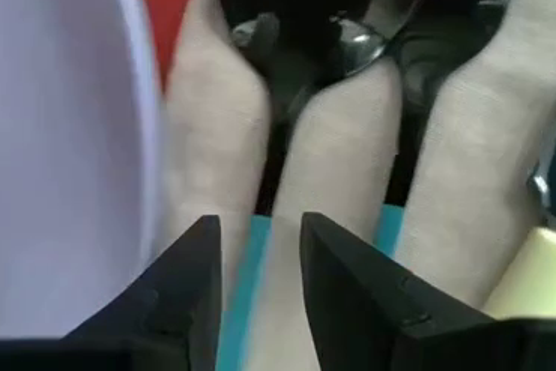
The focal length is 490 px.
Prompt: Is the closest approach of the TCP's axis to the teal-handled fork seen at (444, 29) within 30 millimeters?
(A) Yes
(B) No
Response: (B) No

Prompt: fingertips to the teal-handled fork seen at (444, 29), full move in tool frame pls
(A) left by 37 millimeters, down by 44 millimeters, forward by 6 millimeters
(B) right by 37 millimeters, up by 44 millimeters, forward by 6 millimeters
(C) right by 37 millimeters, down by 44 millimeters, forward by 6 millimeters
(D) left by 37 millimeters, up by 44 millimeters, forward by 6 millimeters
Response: (B) right by 37 millimeters, up by 44 millimeters, forward by 6 millimeters

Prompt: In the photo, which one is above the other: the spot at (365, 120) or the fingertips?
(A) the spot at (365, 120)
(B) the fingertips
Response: (A) the spot at (365, 120)

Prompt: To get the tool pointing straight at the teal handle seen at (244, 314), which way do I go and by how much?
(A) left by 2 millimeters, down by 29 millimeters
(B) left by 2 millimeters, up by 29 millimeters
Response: (A) left by 2 millimeters, down by 29 millimeters

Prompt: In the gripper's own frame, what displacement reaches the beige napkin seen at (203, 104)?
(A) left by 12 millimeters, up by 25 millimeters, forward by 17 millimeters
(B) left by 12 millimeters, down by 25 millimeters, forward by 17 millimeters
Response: (A) left by 12 millimeters, up by 25 millimeters, forward by 17 millimeters

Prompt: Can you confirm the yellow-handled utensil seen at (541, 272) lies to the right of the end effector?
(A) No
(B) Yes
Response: (B) Yes

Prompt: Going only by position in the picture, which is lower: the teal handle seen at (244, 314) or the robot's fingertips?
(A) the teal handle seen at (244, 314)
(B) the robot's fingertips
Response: (A) the teal handle seen at (244, 314)

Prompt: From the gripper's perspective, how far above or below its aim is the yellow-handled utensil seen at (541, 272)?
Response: down by 2 millimeters

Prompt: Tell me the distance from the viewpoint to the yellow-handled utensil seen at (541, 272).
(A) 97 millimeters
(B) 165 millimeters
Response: (A) 97 millimeters

